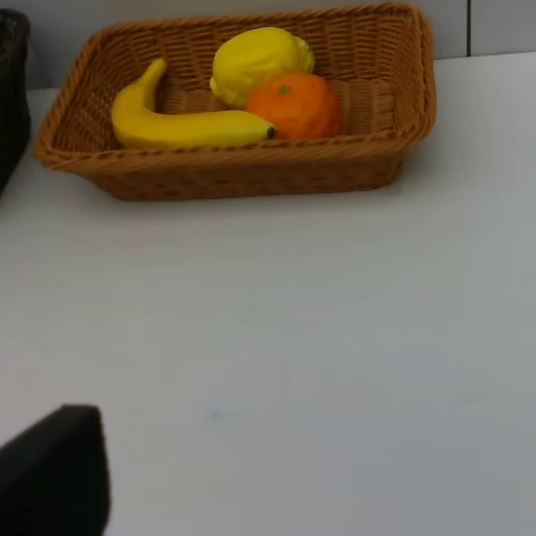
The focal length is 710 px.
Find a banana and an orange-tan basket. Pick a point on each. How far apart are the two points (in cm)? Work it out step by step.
Banana: at (183, 127), depth ≈ 54.0 cm
Orange-tan basket: at (253, 171), depth ≈ 52.9 cm
Gap across the image ≈ 6.5 cm
Depth gap = 54.0 − 52.9 = 1.1 cm
Straight-line distance = √(gap across the image² + depth gap²) = √(6.5² + 1.1²) = 6.6 cm
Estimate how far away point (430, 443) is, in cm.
41.0
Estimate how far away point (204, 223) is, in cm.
55.9
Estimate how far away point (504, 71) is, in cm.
65.5
